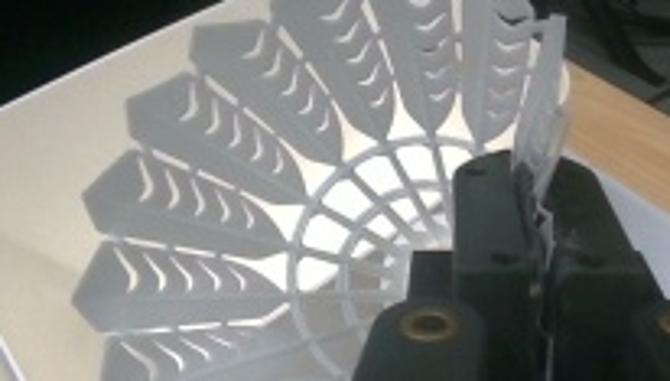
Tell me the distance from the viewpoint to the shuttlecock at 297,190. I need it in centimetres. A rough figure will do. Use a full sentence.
The shuttlecock at 297,190 sits 17 centimetres from the camera.

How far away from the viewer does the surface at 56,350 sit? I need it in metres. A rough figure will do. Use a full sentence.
From where the picture was taken, the surface at 56,350 is about 0.37 metres away.

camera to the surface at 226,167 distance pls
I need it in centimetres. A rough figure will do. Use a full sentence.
Seen from the camera, the surface at 226,167 lies at a depth of 17 centimetres.

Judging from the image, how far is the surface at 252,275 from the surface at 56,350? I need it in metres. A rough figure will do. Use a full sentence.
The surface at 252,275 and the surface at 56,350 are 0.24 metres apart.

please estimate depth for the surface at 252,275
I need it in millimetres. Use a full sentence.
Measured from the camera, the surface at 252,275 is 169 millimetres away.

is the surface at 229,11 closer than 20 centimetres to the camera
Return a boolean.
false

